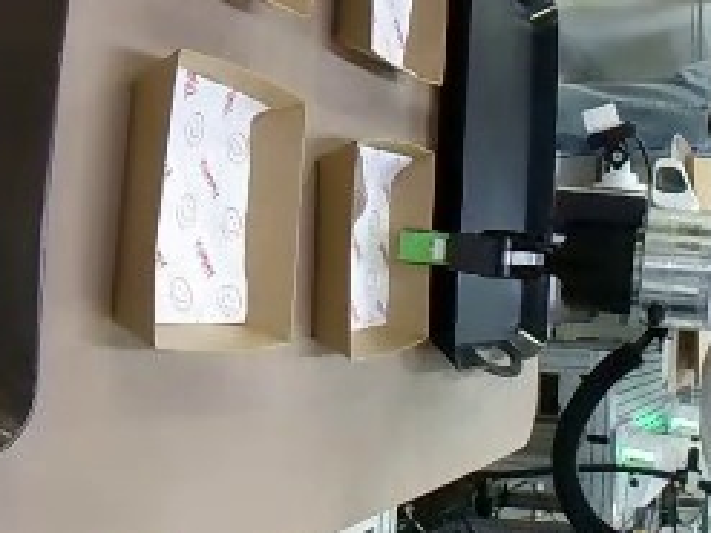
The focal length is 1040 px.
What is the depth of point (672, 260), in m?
0.721
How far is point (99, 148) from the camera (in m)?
0.465
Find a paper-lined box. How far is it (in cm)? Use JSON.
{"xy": [208, 171], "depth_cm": 55.5}
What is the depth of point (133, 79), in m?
0.488
